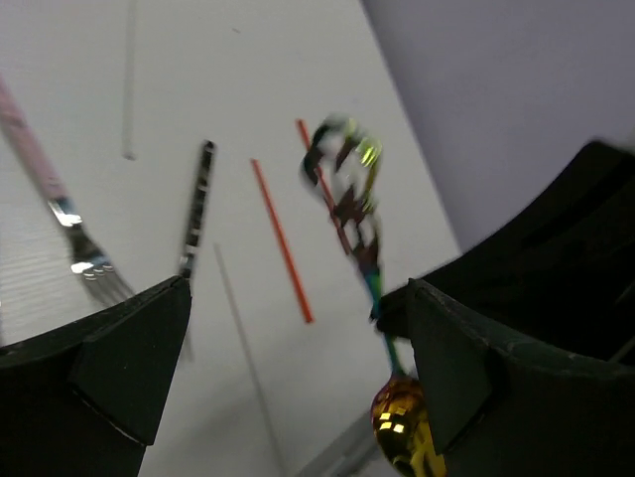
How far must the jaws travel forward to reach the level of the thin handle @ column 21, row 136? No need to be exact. 15 centimetres
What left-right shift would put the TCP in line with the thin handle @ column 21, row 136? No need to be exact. Left: 20 centimetres
